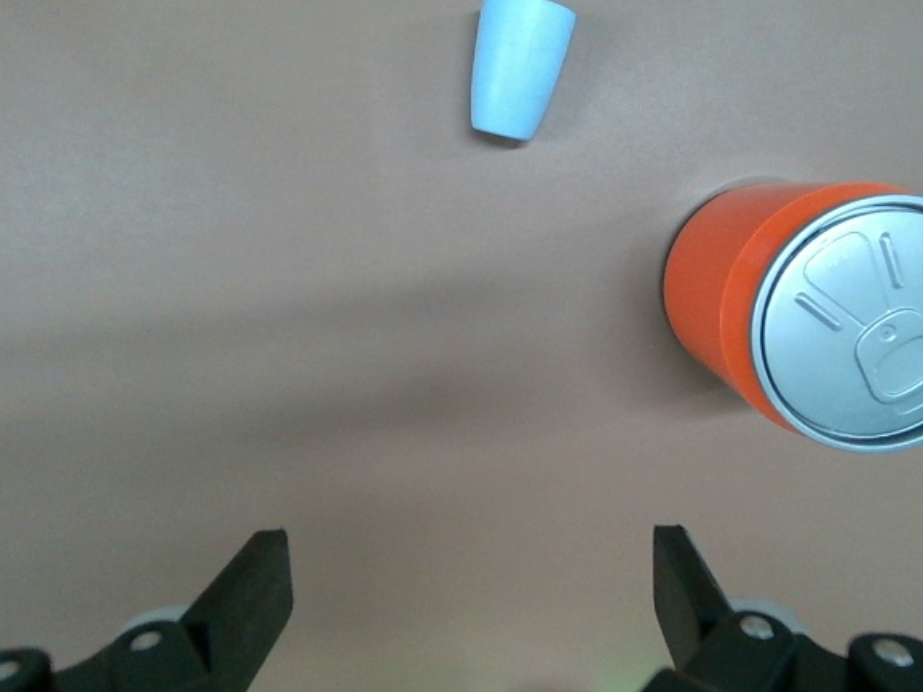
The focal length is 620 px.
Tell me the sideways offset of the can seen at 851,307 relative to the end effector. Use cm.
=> right: 22.3
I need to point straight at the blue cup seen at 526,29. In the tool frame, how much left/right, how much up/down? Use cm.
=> right: 2.4, then up: 24.1
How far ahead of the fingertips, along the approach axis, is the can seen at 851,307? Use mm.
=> 221
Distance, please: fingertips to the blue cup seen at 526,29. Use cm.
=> 42.3
